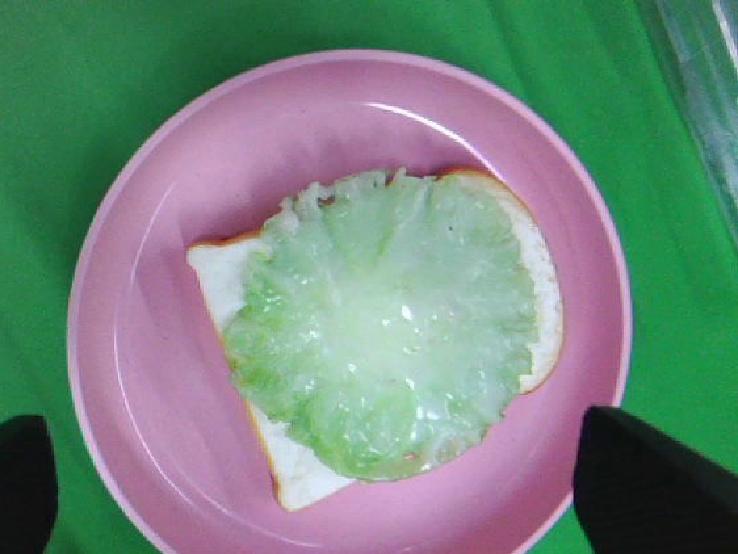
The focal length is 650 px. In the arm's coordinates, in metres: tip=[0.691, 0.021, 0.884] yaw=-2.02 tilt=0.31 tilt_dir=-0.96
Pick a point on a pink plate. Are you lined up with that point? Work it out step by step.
Pink plate: pixel (380, 550)
Spot straight below the gripper: (260, 343)
Offset right in the image ≈ 0.050 m
Offset up in the image ≈ -0.087 m
Image right, in the arm's axes = (cos(yaw), sin(yaw)) = (cos(-2.02), sin(-2.02)) = (-0.434, -0.901)
Image up, in the arm's axes = (-sin(yaw), cos(yaw)) = (0.901, -0.434)
Move = offset right × image right + offset up × image up = 0.050 × (-0.434, -0.901) + (-0.087) × (0.901, -0.434) = (-0.100, -0.007) m
Goal = tip + move = (0.691, 0.021) + (-0.100, -0.007) = (0.591, 0.014) m
Length of the move = √((-0.100)² + (-0.007)²) = 0.100 m
Lined up (within 0.02 m)? 0.100 ≥ 0.02, so no
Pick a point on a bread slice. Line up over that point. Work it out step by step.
Bread slice: pixel (301, 478)
Spot straight below the gripper: (260, 343)
Offset right in the image ≈ 0.016 m
Offset up in the image ≈ -0.052 m
Image right, in the arm's axes = (cos(yaw), sin(yaw)) = (cos(-2.02), sin(-2.02)) = (-0.434, -0.901)
Image up, in the arm's axes = (-sin(yaw), cos(yaw)) = (0.901, -0.434)
Move = offset right × image right + offset up × image up = 0.016 × (-0.434, -0.901) + (-0.052) × (0.901, -0.434) = (-0.054, 0.008) m
Goal = tip + move = (0.691, 0.021) + (-0.054, 0.008) = (0.637, 0.029) m
Length of the move = √((-0.054)² + 0.008²) = 0.055 m
Lined up before the move (within 0.02 m)? 0.055 ≥ 0.02, so no
